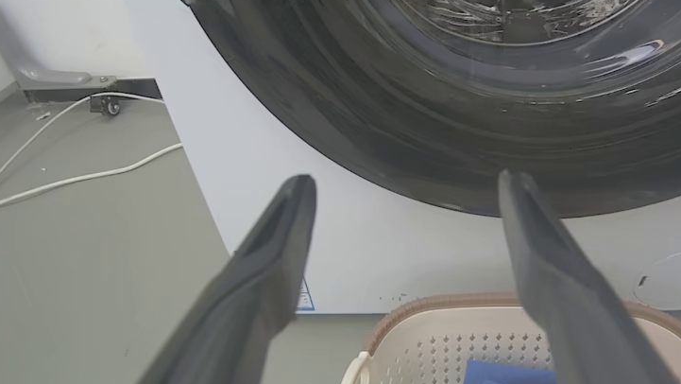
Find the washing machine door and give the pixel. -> <545, 138>
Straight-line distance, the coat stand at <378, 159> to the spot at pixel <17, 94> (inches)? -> I can't spot any coat stand.
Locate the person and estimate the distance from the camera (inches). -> I can't answer that: there isn't a person in the photo.
